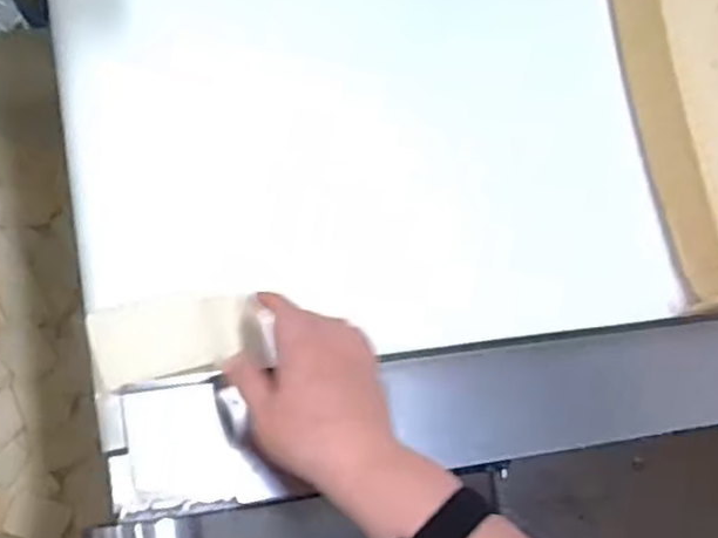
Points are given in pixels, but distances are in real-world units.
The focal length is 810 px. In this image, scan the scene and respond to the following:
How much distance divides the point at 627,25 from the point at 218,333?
0.424m

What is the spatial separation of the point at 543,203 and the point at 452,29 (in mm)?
164

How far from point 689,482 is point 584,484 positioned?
0.602 metres

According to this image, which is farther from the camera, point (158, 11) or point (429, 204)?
point (429, 204)

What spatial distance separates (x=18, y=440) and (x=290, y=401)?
0.681m

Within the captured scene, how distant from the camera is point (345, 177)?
703 mm

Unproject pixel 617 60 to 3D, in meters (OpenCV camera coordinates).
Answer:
(0.212, -0.168, 0.712)

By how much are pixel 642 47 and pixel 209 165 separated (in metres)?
0.359

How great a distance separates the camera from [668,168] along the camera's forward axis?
67.6cm

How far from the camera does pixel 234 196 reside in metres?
0.653

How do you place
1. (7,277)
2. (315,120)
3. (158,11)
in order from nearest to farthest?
(158,11) < (315,120) < (7,277)

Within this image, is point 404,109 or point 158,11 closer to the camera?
point 158,11

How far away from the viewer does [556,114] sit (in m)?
0.723

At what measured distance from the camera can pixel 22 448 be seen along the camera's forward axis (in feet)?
3.248

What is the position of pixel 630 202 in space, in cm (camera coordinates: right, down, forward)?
(22.2, -5.2, 69.5)

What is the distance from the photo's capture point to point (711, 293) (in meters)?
0.638

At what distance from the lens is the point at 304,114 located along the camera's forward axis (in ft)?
2.276

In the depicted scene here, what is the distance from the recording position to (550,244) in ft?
2.314

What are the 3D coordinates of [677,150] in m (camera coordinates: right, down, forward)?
(0.246, -0.089, 0.664)

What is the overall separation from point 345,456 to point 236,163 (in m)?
0.306

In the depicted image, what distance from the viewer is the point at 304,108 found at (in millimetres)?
695

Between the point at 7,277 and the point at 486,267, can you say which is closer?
the point at 486,267

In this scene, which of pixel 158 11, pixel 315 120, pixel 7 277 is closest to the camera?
pixel 158 11
